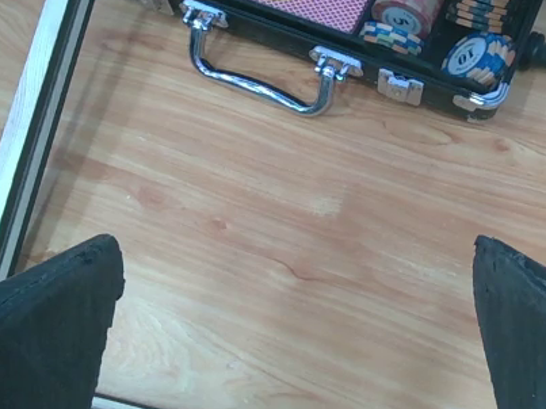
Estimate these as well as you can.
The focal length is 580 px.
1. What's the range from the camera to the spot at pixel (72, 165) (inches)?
15.4in
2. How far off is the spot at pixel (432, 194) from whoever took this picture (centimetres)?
35.0cm
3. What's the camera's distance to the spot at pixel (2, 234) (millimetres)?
348mm
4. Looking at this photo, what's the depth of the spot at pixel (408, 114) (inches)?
14.5in
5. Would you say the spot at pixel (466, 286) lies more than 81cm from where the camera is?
No
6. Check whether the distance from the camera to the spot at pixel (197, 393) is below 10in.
No
